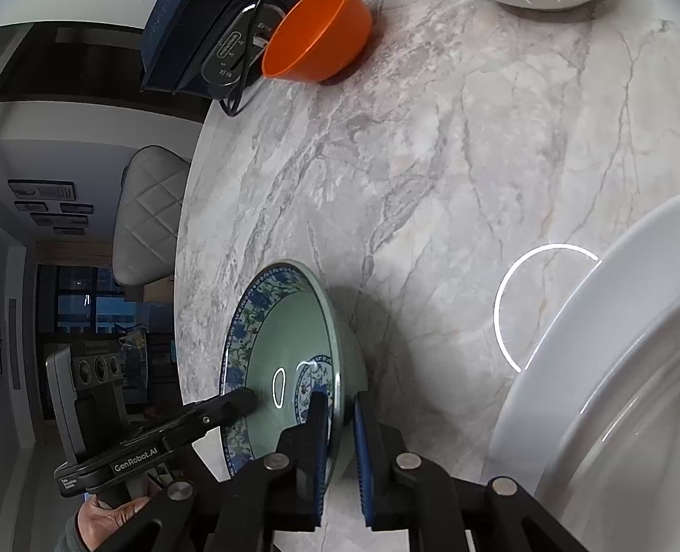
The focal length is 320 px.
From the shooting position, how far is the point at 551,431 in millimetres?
83

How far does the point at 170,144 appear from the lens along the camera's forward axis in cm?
178.6

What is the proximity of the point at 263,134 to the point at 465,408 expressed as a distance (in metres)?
0.33

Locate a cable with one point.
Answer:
(247, 60)

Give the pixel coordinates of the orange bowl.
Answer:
[320,31]

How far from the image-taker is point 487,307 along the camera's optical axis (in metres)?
0.13

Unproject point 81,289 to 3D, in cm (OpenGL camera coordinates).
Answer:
(-378.1, -4.0, -348.5)

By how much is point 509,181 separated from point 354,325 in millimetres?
120

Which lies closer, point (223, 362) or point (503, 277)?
point (503, 277)

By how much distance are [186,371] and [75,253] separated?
4.36 metres

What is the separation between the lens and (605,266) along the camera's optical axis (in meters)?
0.07

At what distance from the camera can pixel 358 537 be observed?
15.9 cm

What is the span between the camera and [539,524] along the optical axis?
43mm

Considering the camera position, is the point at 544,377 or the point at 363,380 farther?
the point at 363,380

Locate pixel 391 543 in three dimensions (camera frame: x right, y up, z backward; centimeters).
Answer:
(3.3, -16.2, -13.9)

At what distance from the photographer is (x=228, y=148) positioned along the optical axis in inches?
15.69

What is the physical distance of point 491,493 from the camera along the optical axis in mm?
57

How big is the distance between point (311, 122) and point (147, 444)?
0.27 meters

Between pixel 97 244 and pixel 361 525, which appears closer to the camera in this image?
pixel 361 525
